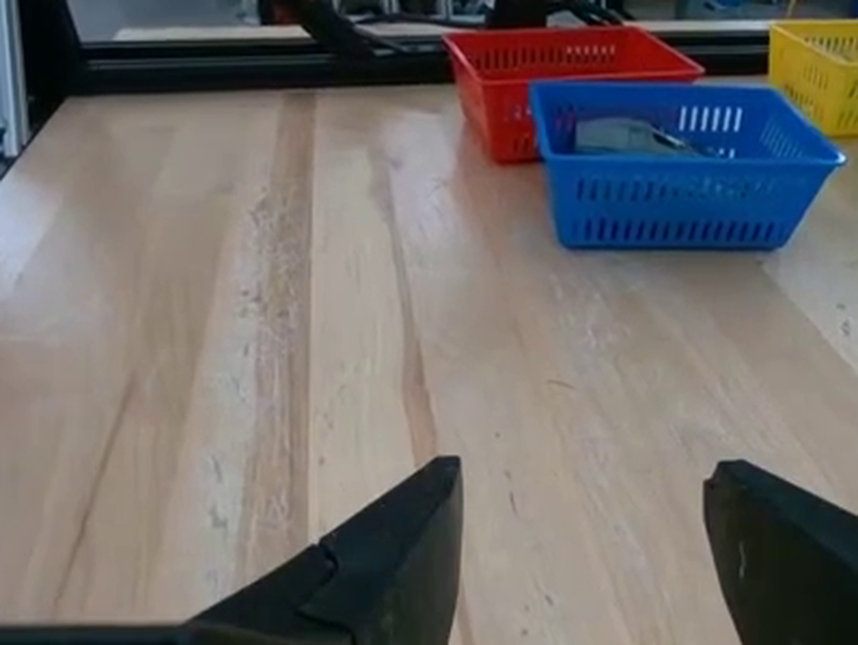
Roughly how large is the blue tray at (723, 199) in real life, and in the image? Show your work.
Real size ≈ 14.3 cm
Edges: (545, 164), (836, 167)
Size in pixels = √((836 - 545)² + (167 - 164)²) = 291 px
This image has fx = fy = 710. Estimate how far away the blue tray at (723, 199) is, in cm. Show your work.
Depth = focal length · real size / size in pixels = 710 · 14.3 / 291 = 34.9 cm
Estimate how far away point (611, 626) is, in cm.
21.0
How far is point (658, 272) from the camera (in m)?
0.365
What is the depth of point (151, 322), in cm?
31.6
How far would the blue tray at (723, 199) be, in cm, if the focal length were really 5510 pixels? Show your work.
Depth = focal length · real size / size in pixels = 5510 · 14.3 / 291 = 270.8 cm
